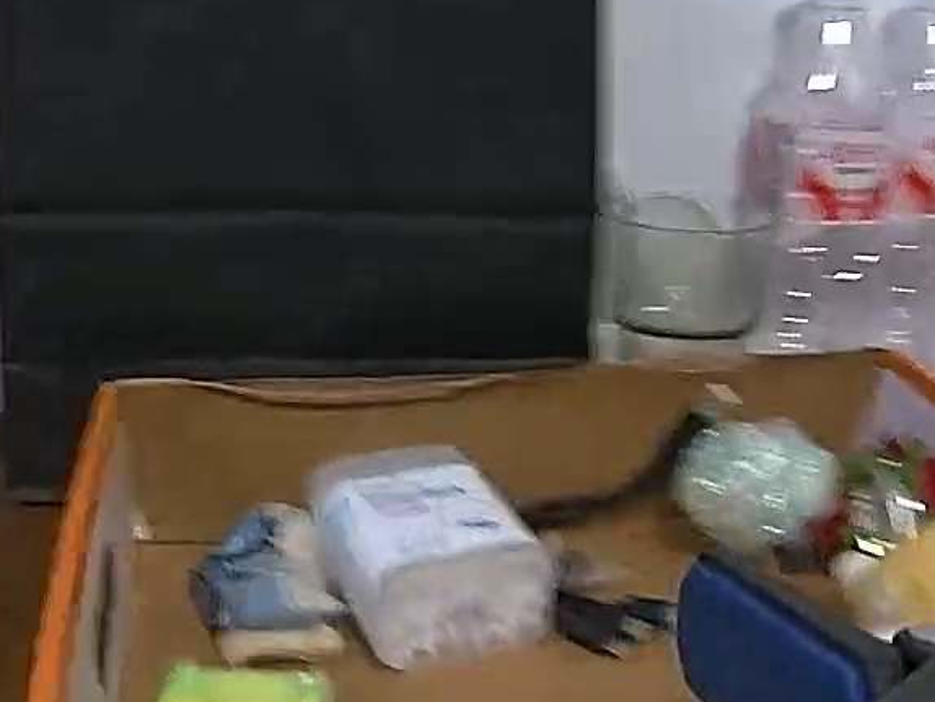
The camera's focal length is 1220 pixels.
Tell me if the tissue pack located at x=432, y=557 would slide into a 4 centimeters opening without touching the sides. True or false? false
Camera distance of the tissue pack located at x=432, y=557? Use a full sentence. From where the picture was taken, the tissue pack located at x=432, y=557 is about 389 millimeters away.
